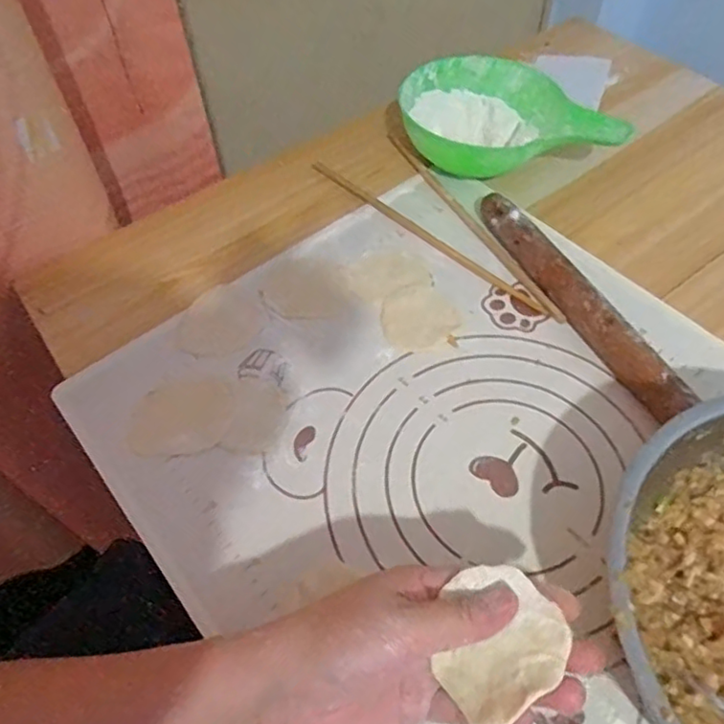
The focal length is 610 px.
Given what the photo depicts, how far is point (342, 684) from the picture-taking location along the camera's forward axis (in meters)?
0.262

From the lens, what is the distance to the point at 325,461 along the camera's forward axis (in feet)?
1.349

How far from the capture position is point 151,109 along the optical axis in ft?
1.880

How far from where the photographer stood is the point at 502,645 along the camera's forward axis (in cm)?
28.4

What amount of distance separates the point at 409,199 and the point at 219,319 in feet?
0.671

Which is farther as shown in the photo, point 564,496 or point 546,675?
point 564,496

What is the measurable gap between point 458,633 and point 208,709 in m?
0.114

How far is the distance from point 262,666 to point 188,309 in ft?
0.991

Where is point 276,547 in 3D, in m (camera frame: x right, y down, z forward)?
(-0.053, 0.115, 0.380)

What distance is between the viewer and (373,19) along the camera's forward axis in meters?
0.920

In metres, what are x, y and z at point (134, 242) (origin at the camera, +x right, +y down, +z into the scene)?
(-0.198, -0.104, 0.535)

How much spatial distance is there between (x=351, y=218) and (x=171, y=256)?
15.9 cm

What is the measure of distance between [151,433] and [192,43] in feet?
1.784

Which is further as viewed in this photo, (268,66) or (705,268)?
(268,66)

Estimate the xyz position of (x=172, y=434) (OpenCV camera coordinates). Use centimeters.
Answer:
(-13.1, 5.0, 42.4)

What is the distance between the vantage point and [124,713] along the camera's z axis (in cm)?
28.6

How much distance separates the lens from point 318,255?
521 mm

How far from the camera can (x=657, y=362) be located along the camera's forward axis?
414 mm

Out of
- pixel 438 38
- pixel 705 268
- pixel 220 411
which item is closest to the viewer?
pixel 220 411

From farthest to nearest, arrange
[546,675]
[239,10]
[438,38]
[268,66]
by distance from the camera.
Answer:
[438,38], [268,66], [239,10], [546,675]

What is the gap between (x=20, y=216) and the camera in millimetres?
483

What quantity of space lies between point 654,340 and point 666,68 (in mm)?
387
